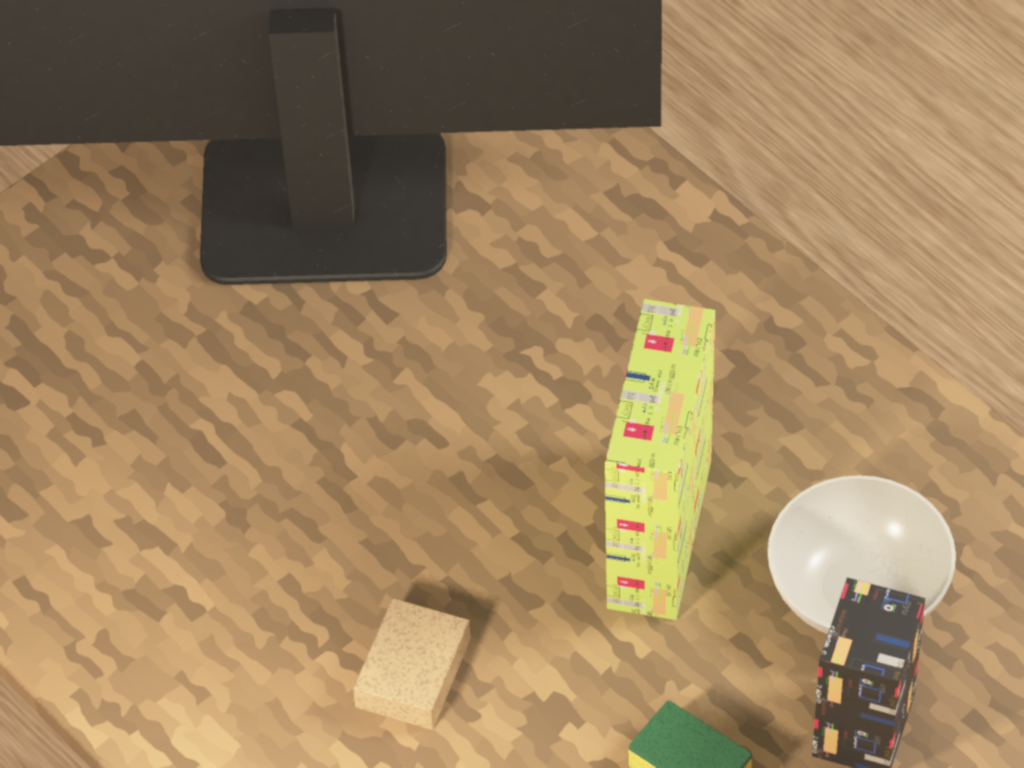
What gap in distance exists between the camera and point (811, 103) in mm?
4334

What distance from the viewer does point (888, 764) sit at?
10.248 ft

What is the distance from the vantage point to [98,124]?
338.1cm

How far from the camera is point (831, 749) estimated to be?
3134mm

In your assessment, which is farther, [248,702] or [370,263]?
[370,263]

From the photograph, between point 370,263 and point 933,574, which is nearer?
point 933,574

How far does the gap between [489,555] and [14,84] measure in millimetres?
577

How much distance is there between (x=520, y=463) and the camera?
10.914ft

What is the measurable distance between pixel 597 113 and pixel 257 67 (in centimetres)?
30.1

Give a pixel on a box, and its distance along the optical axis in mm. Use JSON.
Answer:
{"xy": [867, 675], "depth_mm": 3023}

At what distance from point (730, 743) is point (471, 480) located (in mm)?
352

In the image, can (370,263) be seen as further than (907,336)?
No

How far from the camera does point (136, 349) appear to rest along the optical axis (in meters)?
3.406

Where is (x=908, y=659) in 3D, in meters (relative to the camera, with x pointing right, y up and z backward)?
(0.312, -0.217, -3.048)

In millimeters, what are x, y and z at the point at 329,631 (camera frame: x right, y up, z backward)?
(-152, -207, -3235)

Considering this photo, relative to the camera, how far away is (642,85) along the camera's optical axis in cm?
334.9

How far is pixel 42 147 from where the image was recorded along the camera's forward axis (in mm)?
4328
